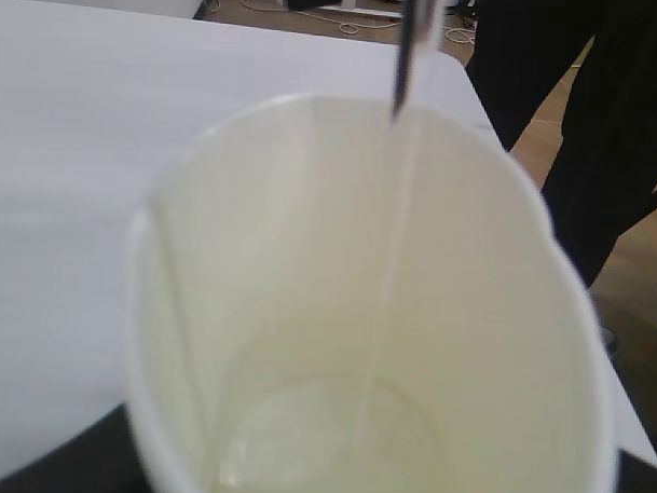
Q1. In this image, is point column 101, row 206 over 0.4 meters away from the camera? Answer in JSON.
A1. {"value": false}

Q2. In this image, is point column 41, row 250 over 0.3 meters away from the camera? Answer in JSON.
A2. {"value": false}

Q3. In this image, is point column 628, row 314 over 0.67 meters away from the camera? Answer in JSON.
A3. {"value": true}

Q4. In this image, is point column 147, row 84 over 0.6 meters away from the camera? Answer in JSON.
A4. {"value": false}

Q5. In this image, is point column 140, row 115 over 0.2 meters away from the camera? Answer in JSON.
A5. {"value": true}

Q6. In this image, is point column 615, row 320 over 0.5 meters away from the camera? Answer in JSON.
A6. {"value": true}

